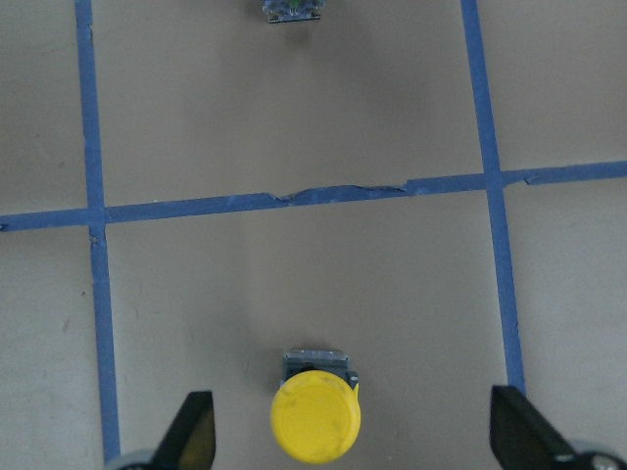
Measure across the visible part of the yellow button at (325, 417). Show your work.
Real size ≈ 3.7 cm
Edges: (271, 417), (360, 417)
Size in the image = 360 - 271 = 89 px
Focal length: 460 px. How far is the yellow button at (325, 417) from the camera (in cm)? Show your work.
Distance = focal length × real size / size in the image = 460 × 3.7 / 89 = 19.1 cm
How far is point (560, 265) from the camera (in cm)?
27.1
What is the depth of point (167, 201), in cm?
27.4
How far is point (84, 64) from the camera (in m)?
0.279
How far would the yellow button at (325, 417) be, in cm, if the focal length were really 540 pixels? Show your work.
Distance = focal length × real size / size in the image = 540 × 3.7 / 89 = 22.4 cm
